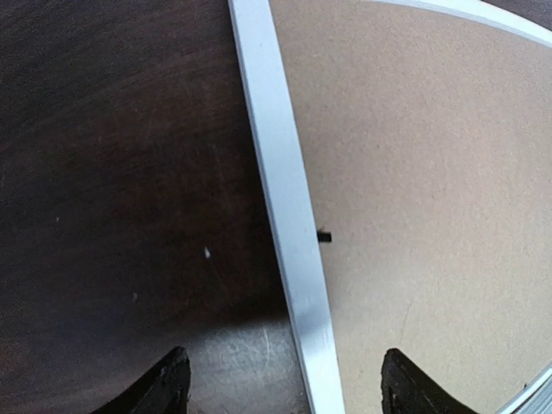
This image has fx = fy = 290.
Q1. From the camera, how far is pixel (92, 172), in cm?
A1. 10.5

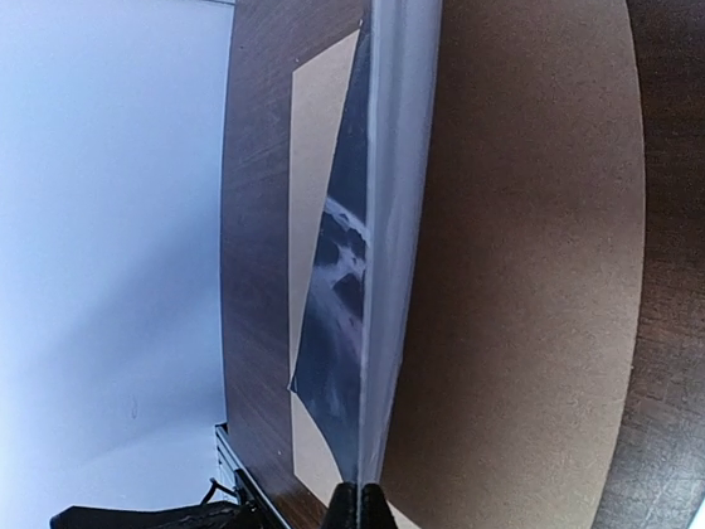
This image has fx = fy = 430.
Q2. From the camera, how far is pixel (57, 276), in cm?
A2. 50.6

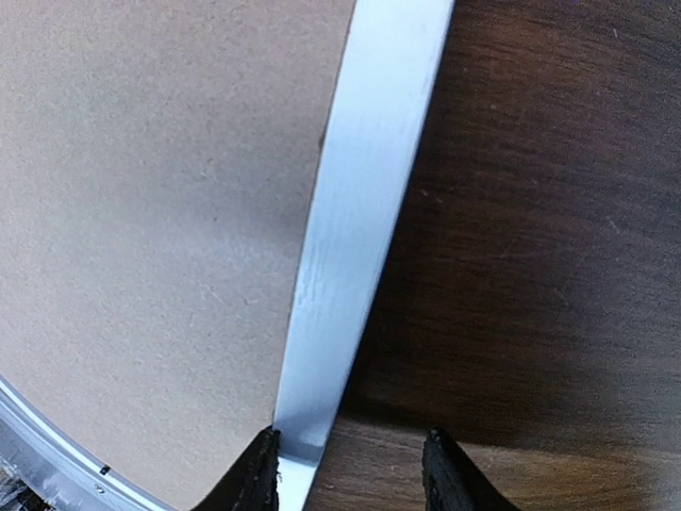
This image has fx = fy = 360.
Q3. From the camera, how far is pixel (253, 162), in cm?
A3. 7.6

